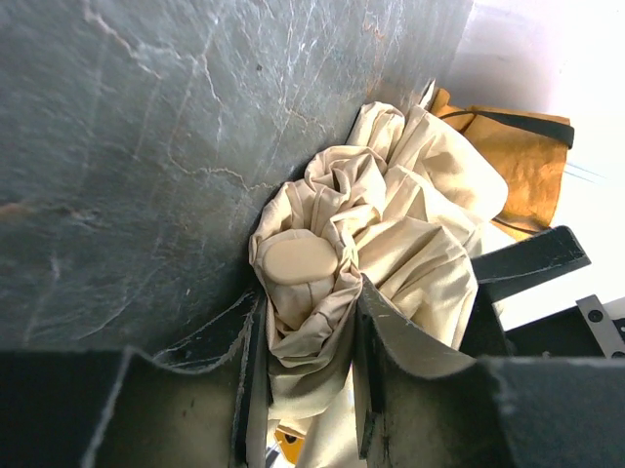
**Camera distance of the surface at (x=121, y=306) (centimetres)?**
7.3 centimetres

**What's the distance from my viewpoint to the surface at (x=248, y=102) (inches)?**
3.3 inches

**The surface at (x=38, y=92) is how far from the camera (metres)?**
0.042 metres

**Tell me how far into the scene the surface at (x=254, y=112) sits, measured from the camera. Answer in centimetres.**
8.9 centimetres

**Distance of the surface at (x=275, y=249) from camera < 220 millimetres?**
yep

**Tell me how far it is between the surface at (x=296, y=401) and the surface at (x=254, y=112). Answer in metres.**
0.088 metres

